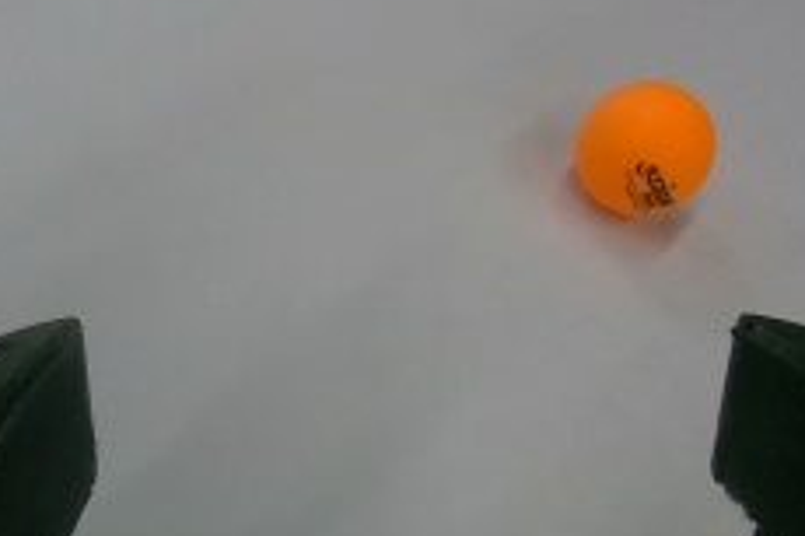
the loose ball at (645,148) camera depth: 21 cm
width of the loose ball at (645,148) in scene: 4 cm
